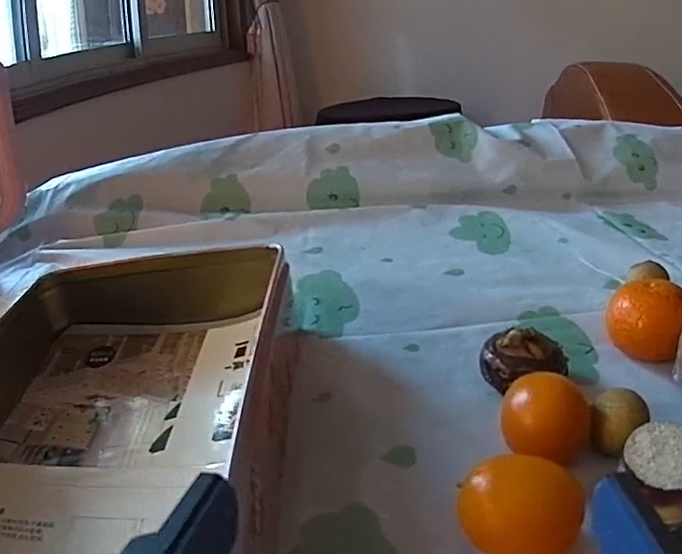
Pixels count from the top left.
Identify whichever of the spot at (119, 86) and the spot at (283, 267) lies farther from the camera.
the spot at (119, 86)
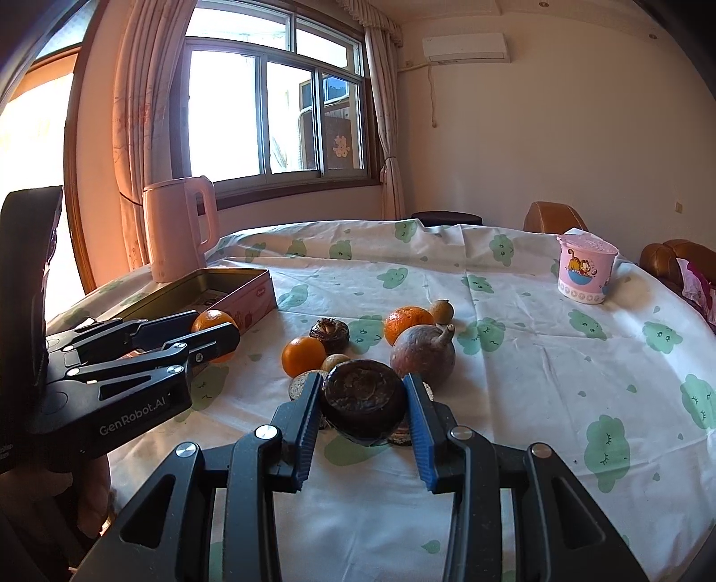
Identify whichever of the spot at (433, 160) and the spot at (263, 274) lies farther from the camera.
the spot at (433, 160)
